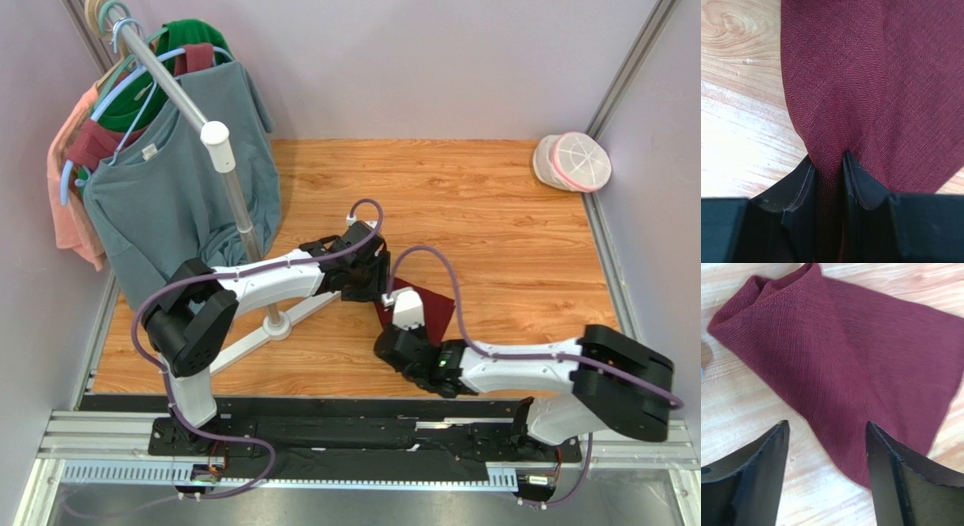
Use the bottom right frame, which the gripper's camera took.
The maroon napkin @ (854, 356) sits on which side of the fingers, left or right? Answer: Right
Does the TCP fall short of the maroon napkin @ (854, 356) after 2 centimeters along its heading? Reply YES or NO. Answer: YES
